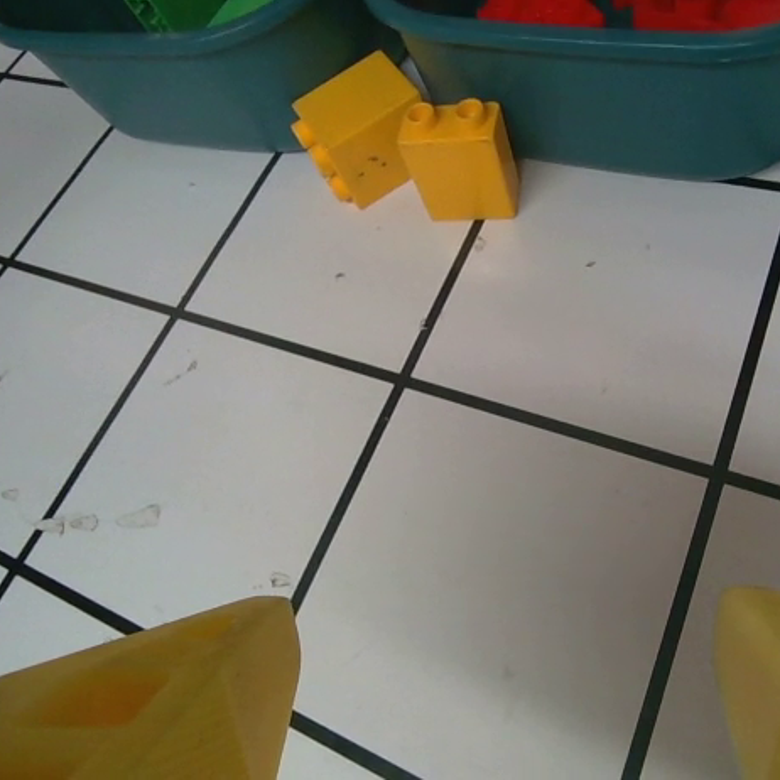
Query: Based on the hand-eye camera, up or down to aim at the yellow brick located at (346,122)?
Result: up
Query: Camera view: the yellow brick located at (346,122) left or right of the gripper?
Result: left
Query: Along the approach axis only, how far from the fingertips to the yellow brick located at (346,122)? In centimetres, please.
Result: 17.5
